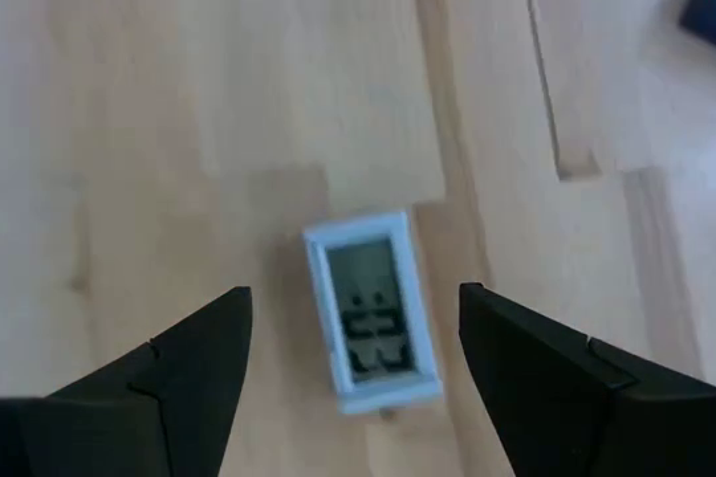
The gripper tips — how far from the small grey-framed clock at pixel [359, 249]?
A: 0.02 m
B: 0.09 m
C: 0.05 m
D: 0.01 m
C
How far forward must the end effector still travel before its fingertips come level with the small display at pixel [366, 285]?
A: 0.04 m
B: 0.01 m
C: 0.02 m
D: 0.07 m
A
